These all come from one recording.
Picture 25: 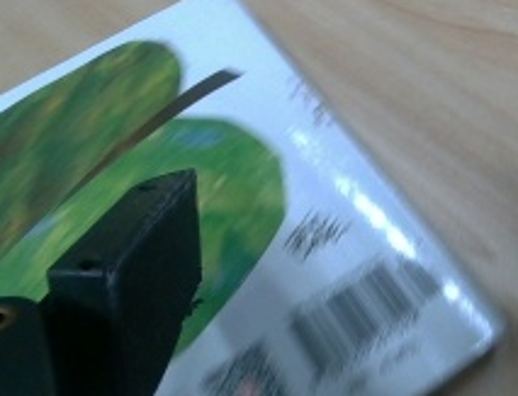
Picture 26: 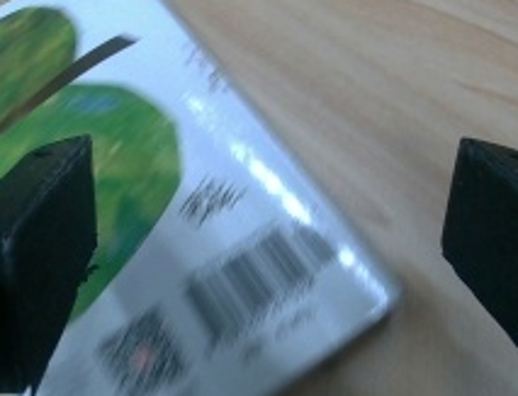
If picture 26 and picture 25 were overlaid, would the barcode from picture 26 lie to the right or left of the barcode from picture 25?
Left

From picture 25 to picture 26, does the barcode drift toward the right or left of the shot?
Left

